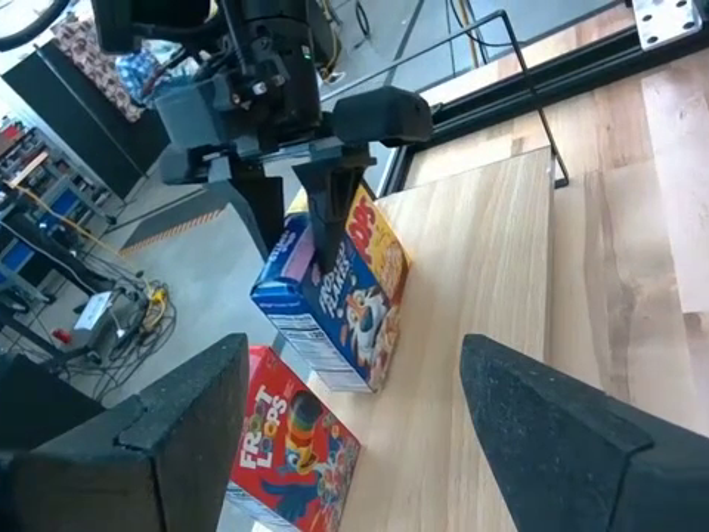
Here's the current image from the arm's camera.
Is the camera more than 0.1 meters away from point (282, 61)? Reply YES or NO. YES
Of point (45, 256) and point (581, 89), is the latter farther from the camera? Reply YES or NO. NO
Say which is nearer to the lens: point (46, 353) or point (350, 55). Point (46, 353)
Quick one: depth of point (3, 243)? (in m) 2.69 meters
